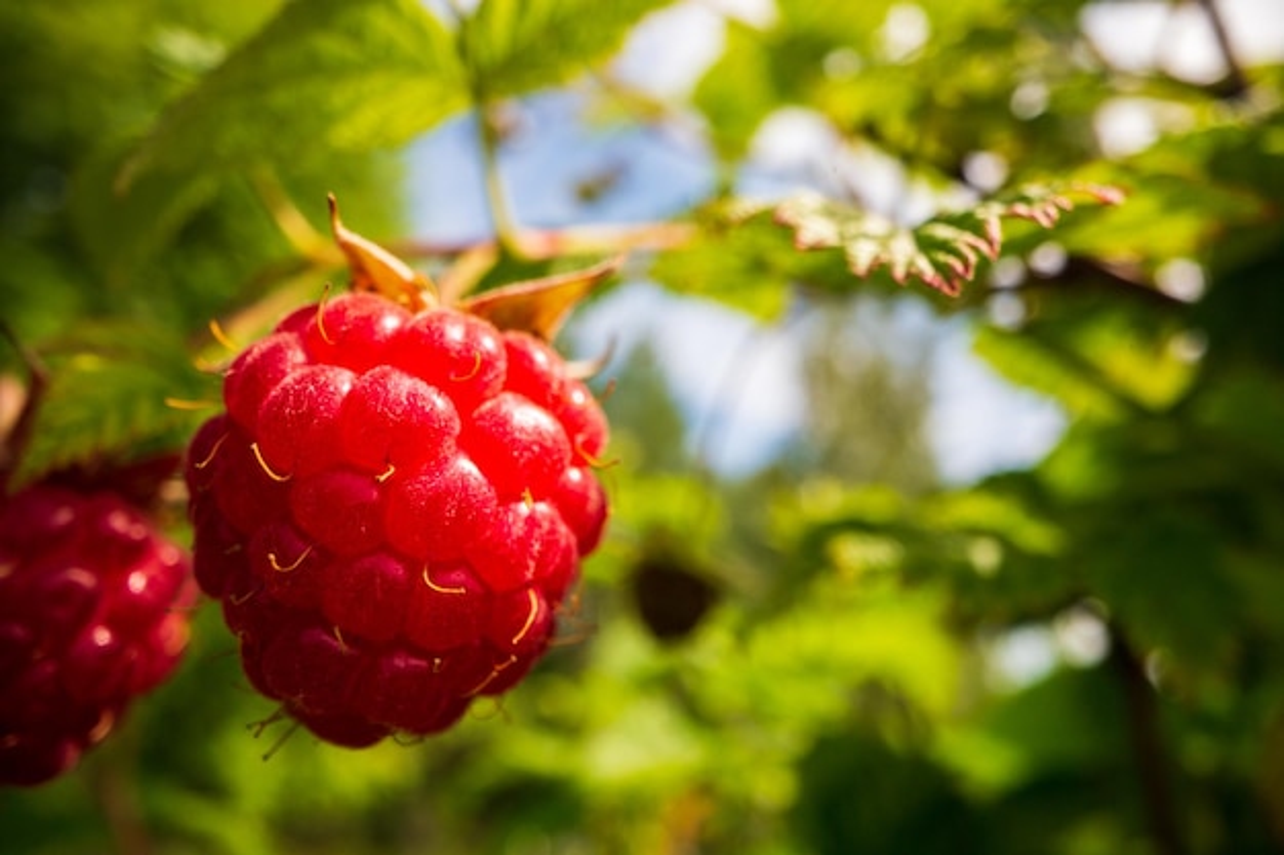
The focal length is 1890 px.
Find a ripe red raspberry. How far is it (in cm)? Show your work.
Position in the image: (392, 509)
Opposite edges: (327, 739), (454, 312)
Apparent size = sqrt((454 - 327)^2 + (739 - 312)^2) = 445 px
Real size ≈ 1.9 cm
Depth = focal length * real size / apparent size = 1890 * 1.9 / 445 = 8.1 cm
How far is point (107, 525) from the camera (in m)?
0.10
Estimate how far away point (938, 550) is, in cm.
11.6
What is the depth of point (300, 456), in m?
0.08
